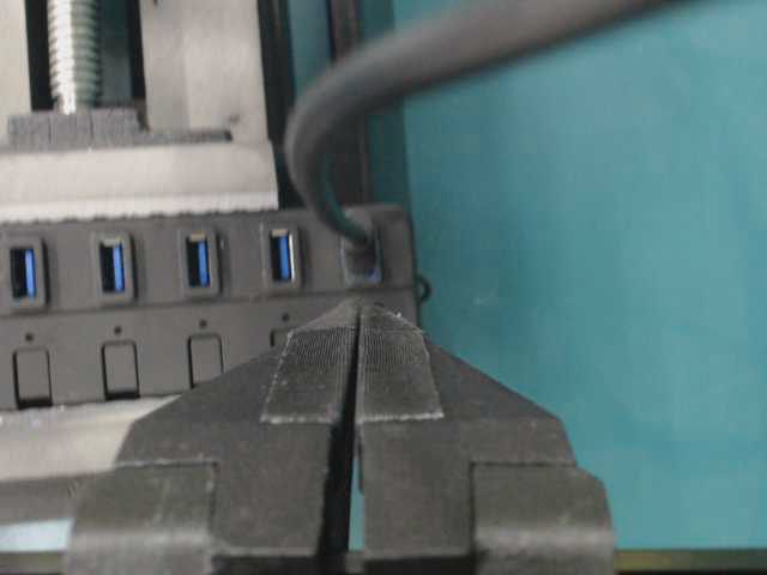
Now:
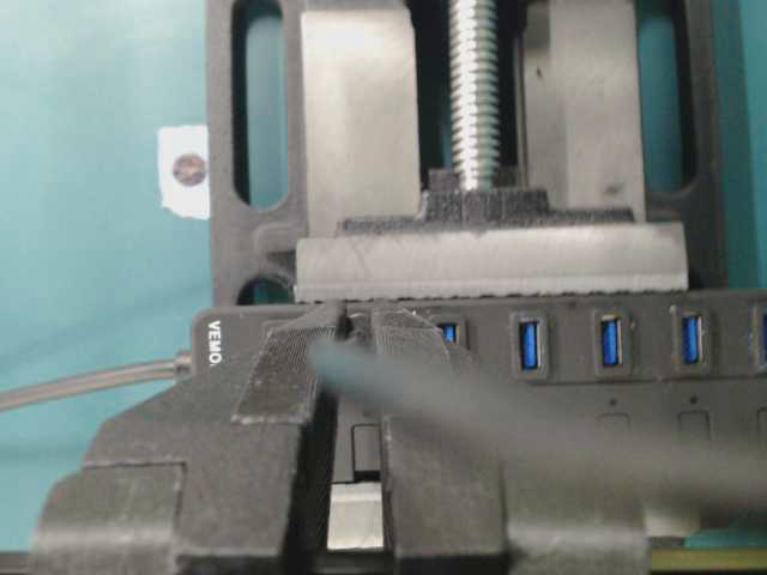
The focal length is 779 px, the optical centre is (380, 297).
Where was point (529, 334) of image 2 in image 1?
[114, 258]
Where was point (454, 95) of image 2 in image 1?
[51, 15]
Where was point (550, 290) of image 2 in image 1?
[137, 212]
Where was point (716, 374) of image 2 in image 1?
[306, 290]
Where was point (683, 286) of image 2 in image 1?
[274, 205]
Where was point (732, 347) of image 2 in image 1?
[323, 264]
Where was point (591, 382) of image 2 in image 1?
[179, 304]
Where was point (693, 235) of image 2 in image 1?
[332, 167]
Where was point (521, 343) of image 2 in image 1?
[105, 266]
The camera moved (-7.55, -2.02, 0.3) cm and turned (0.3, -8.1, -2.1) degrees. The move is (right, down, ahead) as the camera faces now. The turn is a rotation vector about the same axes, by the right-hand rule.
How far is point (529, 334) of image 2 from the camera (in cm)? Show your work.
Match in image 1: (114, 258)
Lens distortion: small
Corrected for the turn = (114, 258) rotated by (-0.3, 8.1, 2.1) degrees = (234, 256)
Shift in x = 234 - 529 = -295 px
Pixels from centre = 234 - 380 = -146 px
Depth = (focal length * move right - pixels from centre * move ahead) / shift = (779 * (-7.55) - (-146) * 0.3) / (-295) = (-5881.45 - (-43.8)) / (-295) = -5837.65 / (-295) = 19.8 cm
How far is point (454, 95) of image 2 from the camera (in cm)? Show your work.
Match in image 1: (51, 15)
Lens distortion: small
Corrected for the turn = (51, 15) rotated by (-0.3, 8.1, 2.1) degrees = (184, 23)
Shift in x = 184 - 454 = -270 px
Pixels from centre = 184 - 380 = -196 px
Depth = (focal length * move right - pixels from centre * move ahead) / shift = (779 * (-7.55) - (-196) * 0.3) / (-270) = (-5881.45 - (-58.8)) / (-270) = -5822.65 / (-270) = 21.6 cm
